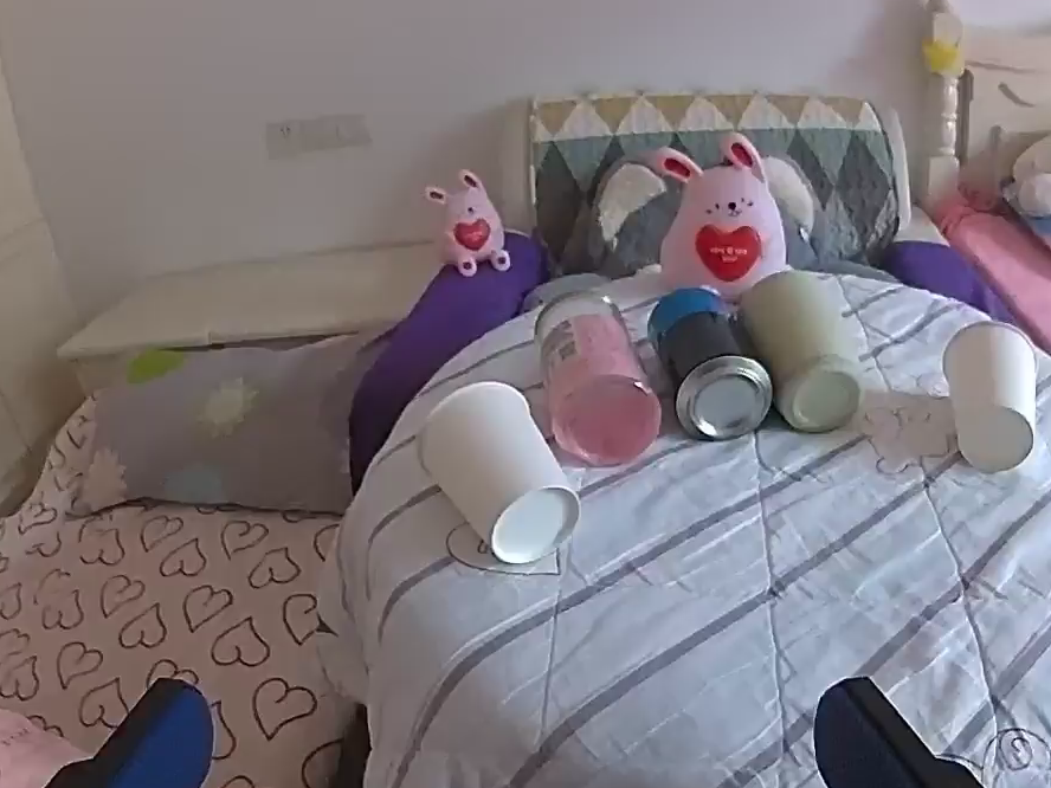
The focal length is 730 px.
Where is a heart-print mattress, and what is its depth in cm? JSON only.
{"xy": [146, 607], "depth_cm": 103.0}
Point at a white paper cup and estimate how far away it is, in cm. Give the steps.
Pixel: (498, 470)
Edge pixels: (453, 393), (546, 570)
Apparent size = √((546 − 453)² + (570 − 393)²) = 200 px
Physical size ≈ 11.1 cm
Depth = focal length × physical size / apparent size = 730 × 11.1 / 200 = 40.5 cm
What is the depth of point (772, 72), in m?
1.204
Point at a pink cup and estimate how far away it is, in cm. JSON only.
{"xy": [598, 393], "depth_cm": 43.3}
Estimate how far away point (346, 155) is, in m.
1.508
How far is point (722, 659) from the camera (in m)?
0.325
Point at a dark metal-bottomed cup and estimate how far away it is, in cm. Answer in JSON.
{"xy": [707, 376], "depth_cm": 44.0}
